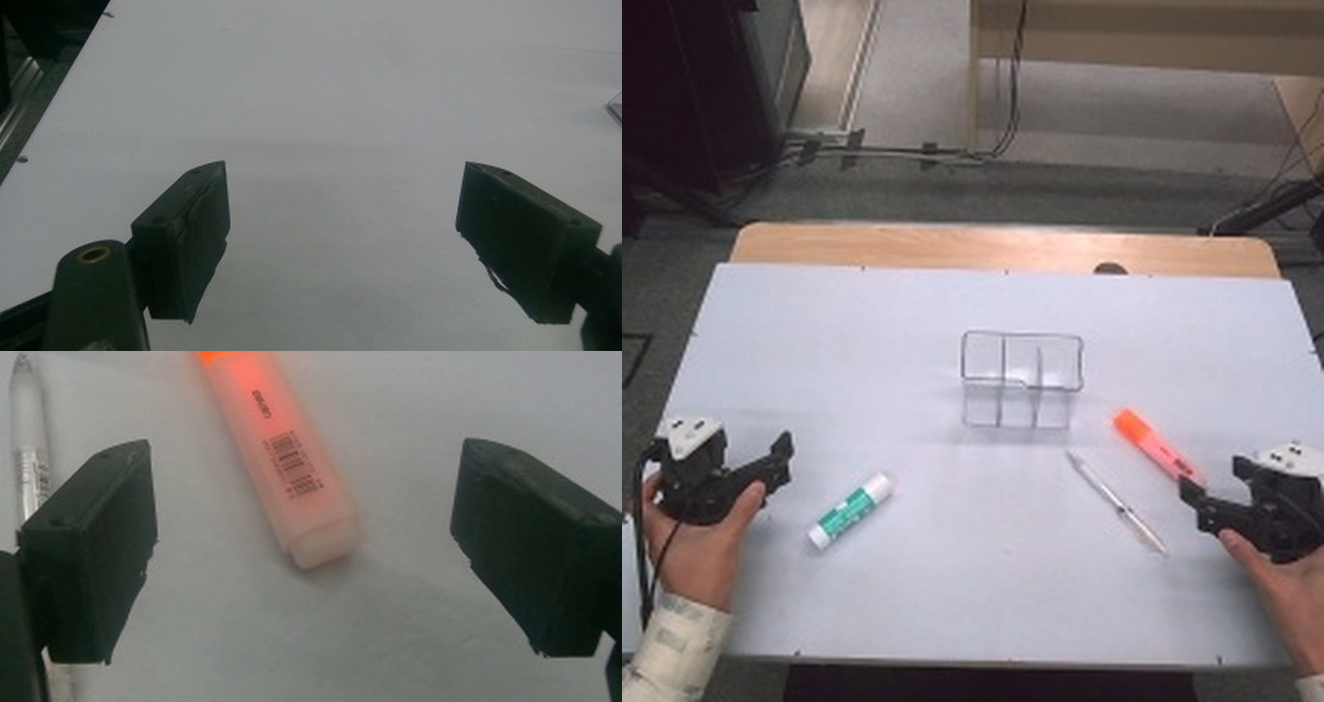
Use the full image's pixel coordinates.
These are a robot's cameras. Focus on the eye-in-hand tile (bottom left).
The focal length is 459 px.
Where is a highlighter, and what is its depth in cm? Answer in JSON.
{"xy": [267, 426], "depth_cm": 14.7}
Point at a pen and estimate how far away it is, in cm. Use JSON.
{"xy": [32, 448], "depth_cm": 16.2}
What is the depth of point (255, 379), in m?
0.158
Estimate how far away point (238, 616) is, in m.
0.132
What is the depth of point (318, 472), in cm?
13.7
